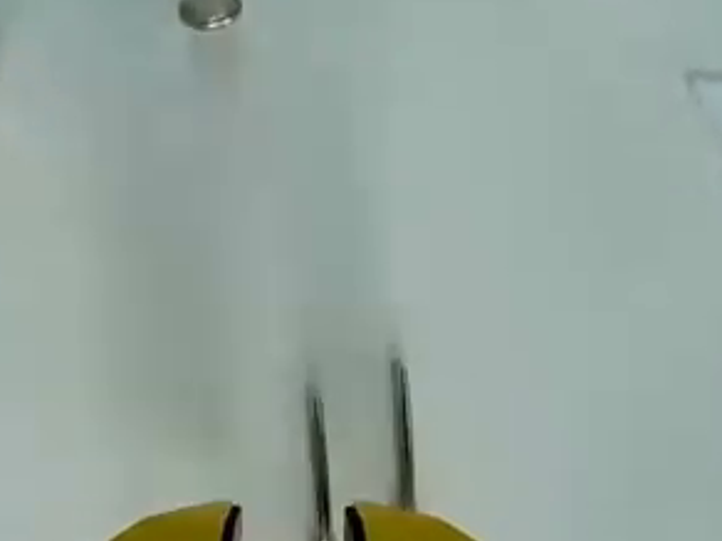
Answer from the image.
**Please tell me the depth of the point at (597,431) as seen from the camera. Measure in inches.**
Approximately 6.3 in.

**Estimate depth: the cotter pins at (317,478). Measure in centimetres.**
Approximately 14.1 cm.

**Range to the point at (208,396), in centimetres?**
Approximately 14.4 cm.

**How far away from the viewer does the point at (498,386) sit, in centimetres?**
Approximately 15.9 cm.

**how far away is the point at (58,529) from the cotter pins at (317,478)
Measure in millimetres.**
Approximately 80 mm.

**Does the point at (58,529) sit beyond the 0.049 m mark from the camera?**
Yes.

